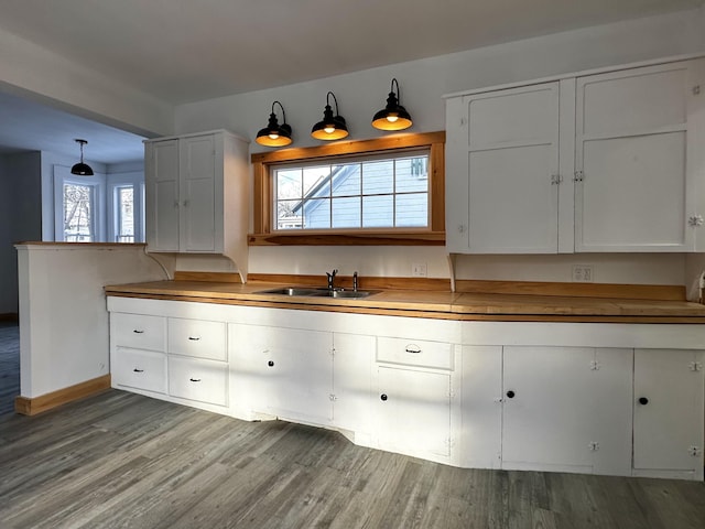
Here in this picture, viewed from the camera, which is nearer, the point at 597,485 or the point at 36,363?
the point at 597,485

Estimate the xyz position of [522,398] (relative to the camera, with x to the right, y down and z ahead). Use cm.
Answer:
(91, 71, 210)

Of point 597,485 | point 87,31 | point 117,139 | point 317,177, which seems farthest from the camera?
point 117,139

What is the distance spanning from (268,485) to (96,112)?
2985mm

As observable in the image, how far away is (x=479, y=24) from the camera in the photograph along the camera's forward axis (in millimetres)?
2396

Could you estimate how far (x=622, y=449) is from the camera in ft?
6.67

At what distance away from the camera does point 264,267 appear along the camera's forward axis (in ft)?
11.2

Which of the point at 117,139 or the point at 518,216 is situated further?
the point at 117,139

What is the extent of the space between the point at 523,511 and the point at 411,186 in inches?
82.0

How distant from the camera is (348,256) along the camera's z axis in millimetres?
3100

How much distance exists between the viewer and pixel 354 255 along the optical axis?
3080 mm

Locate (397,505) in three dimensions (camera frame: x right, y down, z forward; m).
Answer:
(0.21, 1.12, 1.83)

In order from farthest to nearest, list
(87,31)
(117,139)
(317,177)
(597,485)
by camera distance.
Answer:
(117,139) → (317,177) → (87,31) → (597,485)

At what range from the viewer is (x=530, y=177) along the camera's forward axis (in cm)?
228

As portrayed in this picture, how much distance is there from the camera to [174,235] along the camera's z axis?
341 cm

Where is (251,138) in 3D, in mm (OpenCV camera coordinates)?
(-871, -1090, 3412)

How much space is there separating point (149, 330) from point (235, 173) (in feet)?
4.64

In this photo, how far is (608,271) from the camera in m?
2.43

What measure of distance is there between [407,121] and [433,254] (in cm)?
92

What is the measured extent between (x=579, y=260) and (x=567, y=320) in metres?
0.62

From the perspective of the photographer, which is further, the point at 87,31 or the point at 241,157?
the point at 241,157

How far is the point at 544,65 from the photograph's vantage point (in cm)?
253

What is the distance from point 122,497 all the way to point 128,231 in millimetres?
5789
